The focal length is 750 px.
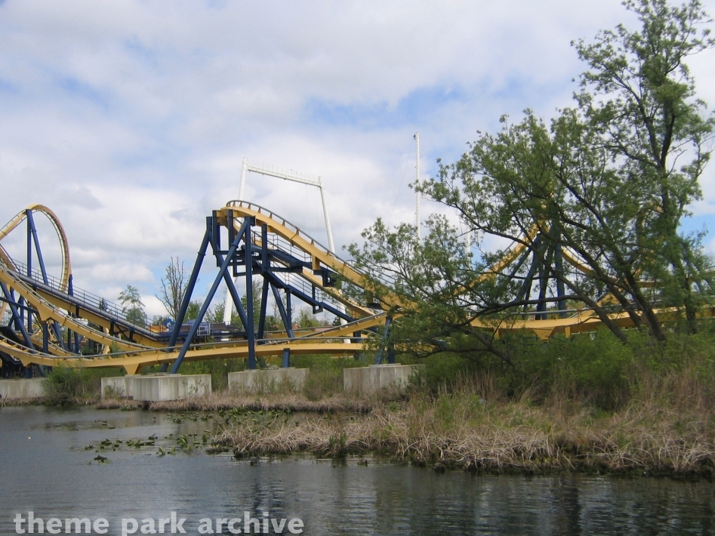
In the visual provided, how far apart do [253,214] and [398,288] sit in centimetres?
1476

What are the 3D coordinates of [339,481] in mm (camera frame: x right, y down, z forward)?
(-313, 3698, 12978)

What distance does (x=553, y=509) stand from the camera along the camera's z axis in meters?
10.6

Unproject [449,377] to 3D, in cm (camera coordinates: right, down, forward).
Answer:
(253, 301, 2046)

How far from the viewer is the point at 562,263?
20.3m

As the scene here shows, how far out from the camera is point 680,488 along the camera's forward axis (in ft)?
38.2

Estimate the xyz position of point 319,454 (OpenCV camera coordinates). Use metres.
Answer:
(-0.79, 3.92, 15.70)

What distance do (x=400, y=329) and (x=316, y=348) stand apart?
44.8ft

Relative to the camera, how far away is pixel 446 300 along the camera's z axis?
19.7m

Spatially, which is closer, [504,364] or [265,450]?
[265,450]

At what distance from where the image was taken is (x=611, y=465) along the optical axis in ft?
42.0

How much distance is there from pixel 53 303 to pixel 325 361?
1788 centimetres

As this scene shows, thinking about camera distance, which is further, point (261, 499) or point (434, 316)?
point (434, 316)

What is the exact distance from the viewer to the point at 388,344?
20.4 metres

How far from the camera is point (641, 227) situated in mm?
18033

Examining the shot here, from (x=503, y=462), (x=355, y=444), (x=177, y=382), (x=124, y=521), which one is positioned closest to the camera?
(x=124, y=521)

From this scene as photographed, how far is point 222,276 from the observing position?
3300 centimetres

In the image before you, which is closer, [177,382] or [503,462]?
[503,462]

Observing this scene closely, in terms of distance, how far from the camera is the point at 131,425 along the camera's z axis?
24047mm

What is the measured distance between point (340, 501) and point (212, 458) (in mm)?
5391

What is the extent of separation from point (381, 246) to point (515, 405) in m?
6.61

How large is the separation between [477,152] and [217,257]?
1813 cm

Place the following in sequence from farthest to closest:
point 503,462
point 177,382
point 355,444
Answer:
1. point 177,382
2. point 355,444
3. point 503,462
